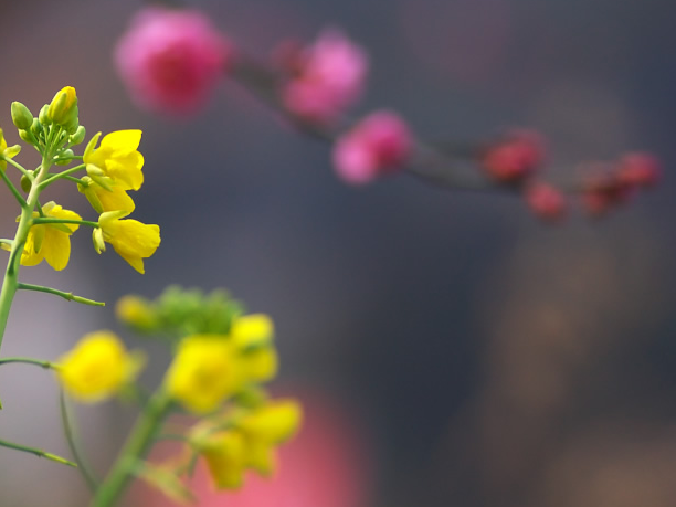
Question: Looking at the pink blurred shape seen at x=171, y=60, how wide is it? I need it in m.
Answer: 0.025 metres.

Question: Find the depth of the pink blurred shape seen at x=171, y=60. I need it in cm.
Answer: 25.4 centimetres.

